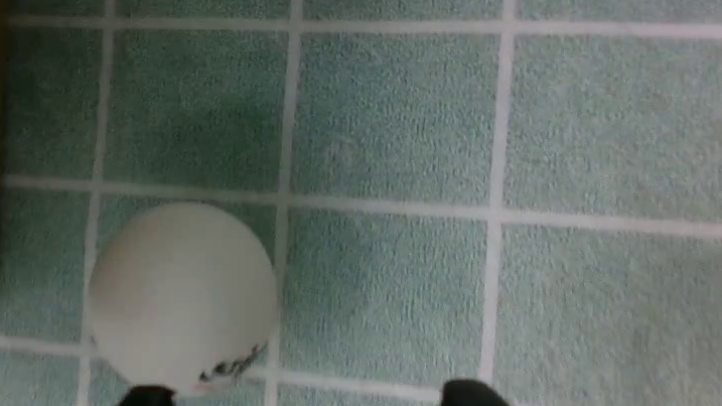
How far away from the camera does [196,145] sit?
0.706 ft

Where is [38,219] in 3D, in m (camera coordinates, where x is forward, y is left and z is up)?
(0.220, 0.080, -0.004)

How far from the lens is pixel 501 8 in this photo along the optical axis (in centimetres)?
20.7

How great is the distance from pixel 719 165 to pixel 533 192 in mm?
37

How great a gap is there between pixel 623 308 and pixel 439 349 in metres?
0.040

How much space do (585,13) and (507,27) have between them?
0.054 ft

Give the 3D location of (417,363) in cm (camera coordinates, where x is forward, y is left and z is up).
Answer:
(20.8, -1.3, -3.6)

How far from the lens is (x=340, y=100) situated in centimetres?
21.1

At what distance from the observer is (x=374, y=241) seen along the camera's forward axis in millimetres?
209

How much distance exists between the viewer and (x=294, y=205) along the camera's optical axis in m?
0.212

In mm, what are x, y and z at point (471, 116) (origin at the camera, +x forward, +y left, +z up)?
(207, -24, 19)

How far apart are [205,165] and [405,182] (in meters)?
0.047

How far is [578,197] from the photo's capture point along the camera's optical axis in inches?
8.04

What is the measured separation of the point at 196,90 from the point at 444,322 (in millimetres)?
79

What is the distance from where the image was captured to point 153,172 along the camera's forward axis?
0.709 feet

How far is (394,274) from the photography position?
209 mm

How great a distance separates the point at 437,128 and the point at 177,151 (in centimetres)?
6.1

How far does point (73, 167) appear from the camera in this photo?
0.219m
